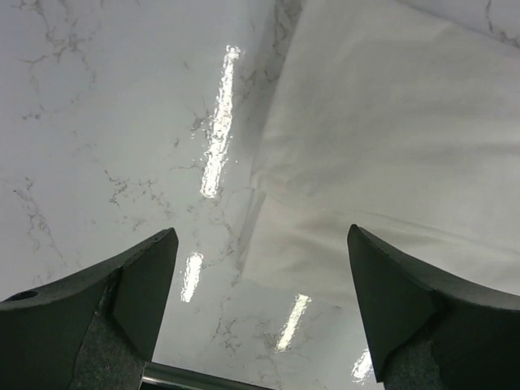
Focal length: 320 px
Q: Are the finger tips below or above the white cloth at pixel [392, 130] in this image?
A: below
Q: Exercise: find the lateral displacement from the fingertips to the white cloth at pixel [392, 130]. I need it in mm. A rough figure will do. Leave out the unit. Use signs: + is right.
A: +89
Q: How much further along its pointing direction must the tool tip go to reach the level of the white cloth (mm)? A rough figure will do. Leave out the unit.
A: 92
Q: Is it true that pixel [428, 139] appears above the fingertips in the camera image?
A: yes
